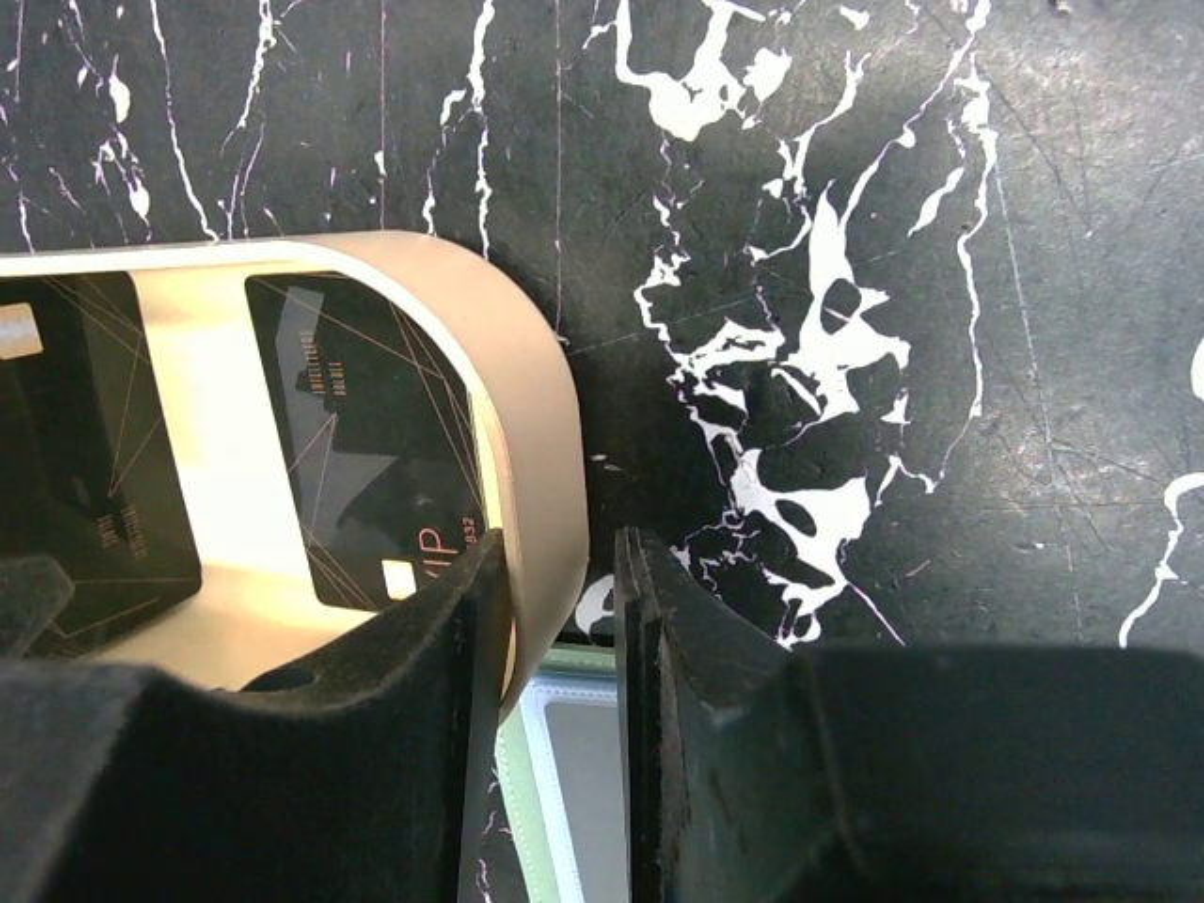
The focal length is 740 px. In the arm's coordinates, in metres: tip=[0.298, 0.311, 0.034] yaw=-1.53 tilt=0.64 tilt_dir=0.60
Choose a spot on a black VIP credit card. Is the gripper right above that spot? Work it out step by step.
Black VIP credit card: at (369, 403)
Going straight down, the gripper lands at: (563, 541)
Error right in the picture ≈ -0.054 m
Error up in the picture ≈ 0.020 m
Picture right, in the arm's axes = (cos(yaw), sin(yaw)) = (cos(-1.53), sin(-1.53)) = (0.041, -0.999)
Picture up, in the arm's axes = (-sin(yaw), cos(yaw)) = (0.999, 0.041)
Move = error right · picture right + error up · picture up = -0.054 · (0.041, -0.999) + 0.020 · (0.999, 0.041) = (0.018, 0.055) m
Target = tip + move = (0.298, 0.311) + (0.018, 0.055) = (0.316, 0.366) m
Length of the move = √(0.018² + 0.055²) = 0.058 m
Lined up (within 0.02 m)? 0.058 ≥ 0.02, so no
